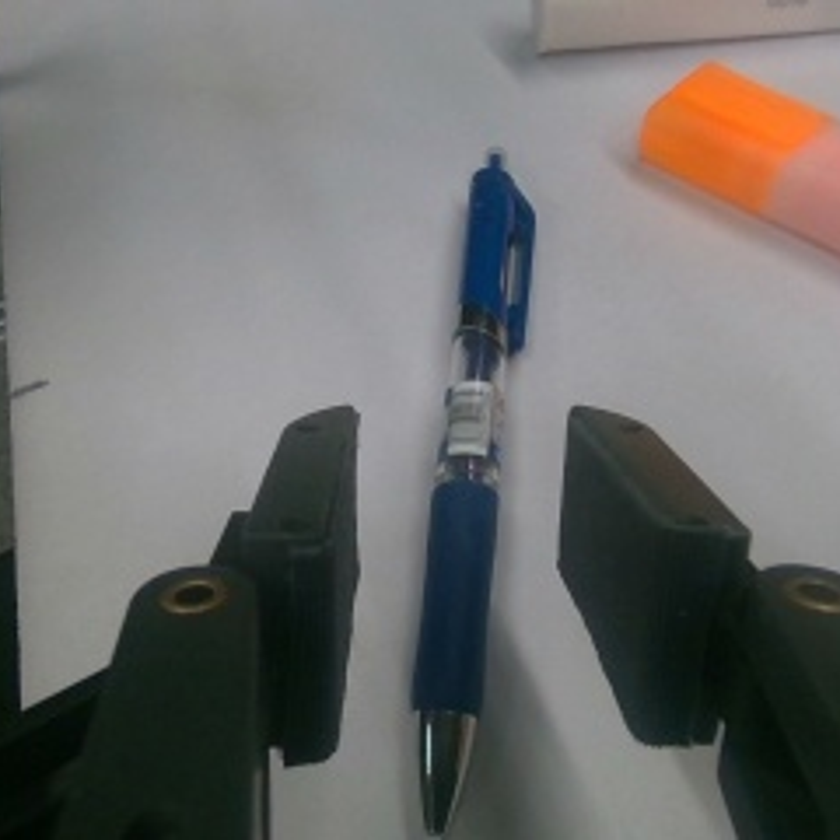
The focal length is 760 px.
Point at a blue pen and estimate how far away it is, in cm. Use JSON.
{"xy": [502, 218], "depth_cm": 17.1}
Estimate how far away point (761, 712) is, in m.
0.063
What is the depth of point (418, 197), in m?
0.192
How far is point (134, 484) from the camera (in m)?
0.152
